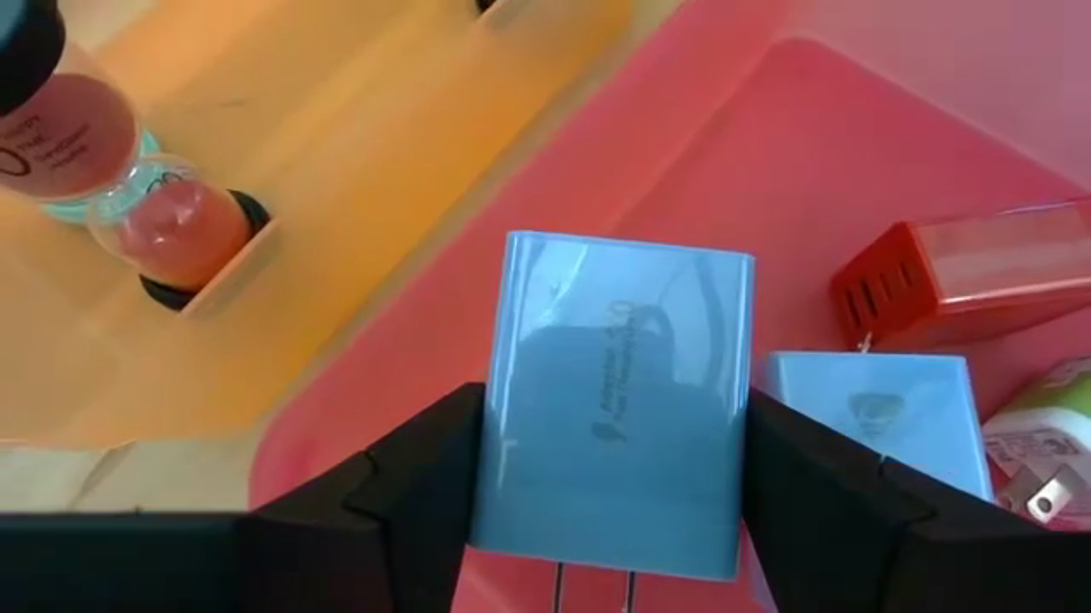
1. How wide must the gripper open to fit around the blue charger block at column 619, row 373? Measure in inches. Number only.
1.7
2. Camera distance of the blue charger block at column 619, row 373? Measure in inches. Number only.
3.6
